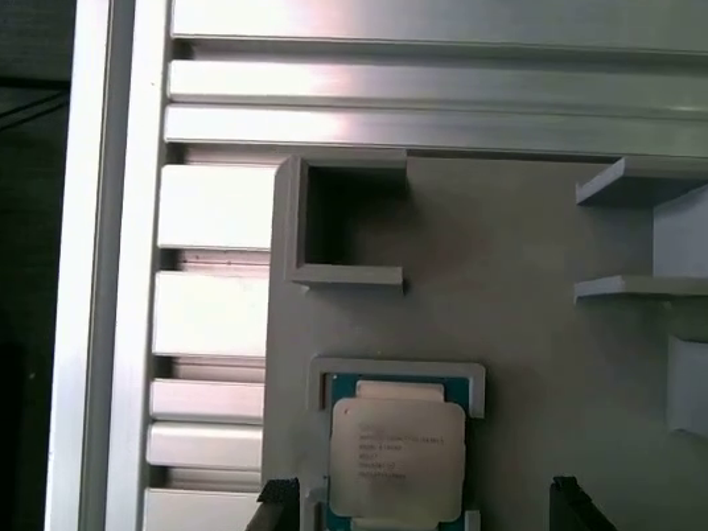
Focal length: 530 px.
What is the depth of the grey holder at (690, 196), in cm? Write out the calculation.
True span ≈ 3.8 cm
Edge pixels: (656, 159), (656, 293)
Span in pixels = 293 - 159 = 134 px
Distance = focal length · true span / span in pixels = 530 · 3.8 / 134 = 15.0 cm
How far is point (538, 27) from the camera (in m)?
0.194
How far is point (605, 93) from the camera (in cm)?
19.4
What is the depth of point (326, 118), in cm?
19.5
